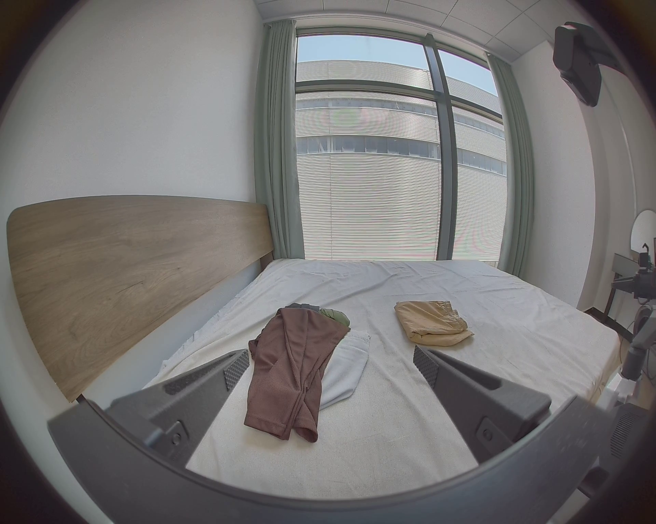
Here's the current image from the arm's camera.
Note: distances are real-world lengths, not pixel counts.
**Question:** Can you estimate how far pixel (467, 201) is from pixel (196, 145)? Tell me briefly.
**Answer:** They're about 82 in apart.

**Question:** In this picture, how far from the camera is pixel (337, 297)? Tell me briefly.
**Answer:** Approximately 32 in.

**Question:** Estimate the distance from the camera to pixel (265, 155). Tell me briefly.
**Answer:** 49 in from the camera.

